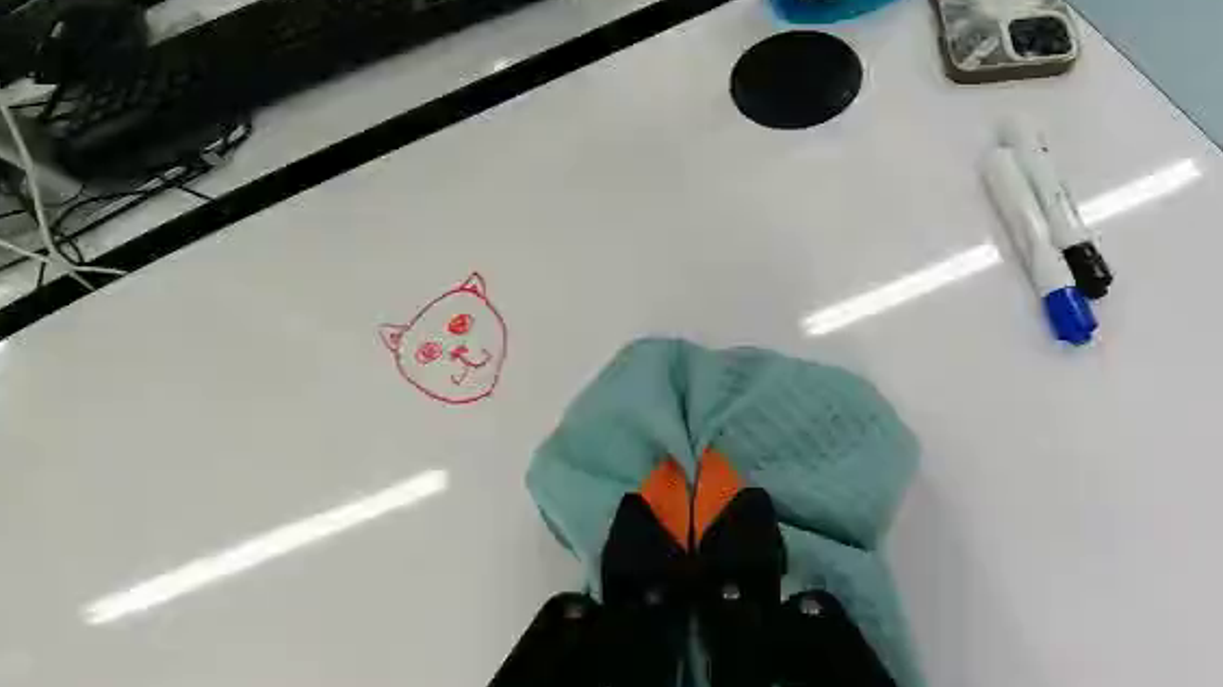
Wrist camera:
<question>Depth of the black disc at x=794, y=79 from the viewer, in mm? A rough figure will do. Don't use digits.</question>
<answer>Three hundred fifty-nine millimetres.</answer>
<question>Grasp planning: width of the red cat-face drawing at x=447, y=354, in mm? A rough figure will do. Don't use digits.</question>
<answer>Seventy-one millimetres.</answer>
<question>The red cat-face drawing at x=447, y=354 — depth, in mm? A rough figure will do. Don't use digits.</question>
<answer>Three hundred twenty-nine millimetres.</answer>
<question>From where this photo was taken, how far away is the green towel at x=805, y=430, in mm? A rough figure will do. Don't use digits.</question>
<answer>One hundred eighty-seven millimetres.</answer>
